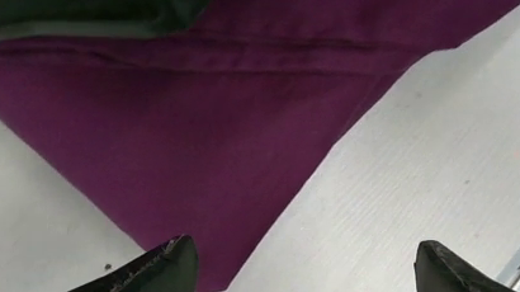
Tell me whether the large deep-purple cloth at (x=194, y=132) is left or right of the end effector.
Left.
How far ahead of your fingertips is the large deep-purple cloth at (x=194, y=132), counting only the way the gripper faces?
~6.1 centimeters.
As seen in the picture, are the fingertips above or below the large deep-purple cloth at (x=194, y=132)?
Below.
